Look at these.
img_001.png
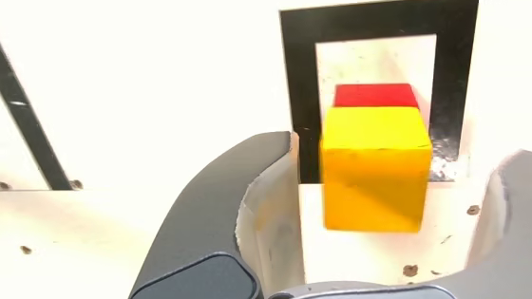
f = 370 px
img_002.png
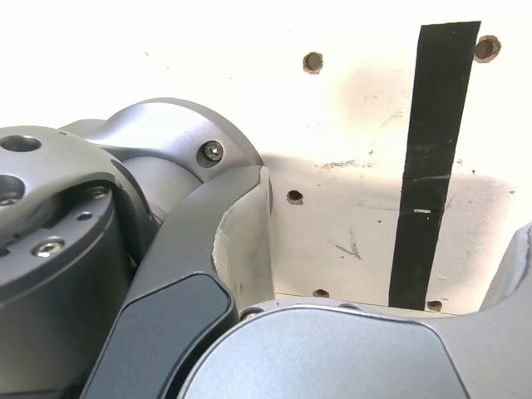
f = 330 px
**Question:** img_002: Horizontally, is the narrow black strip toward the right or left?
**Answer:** right

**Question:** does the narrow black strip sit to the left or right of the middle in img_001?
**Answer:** left

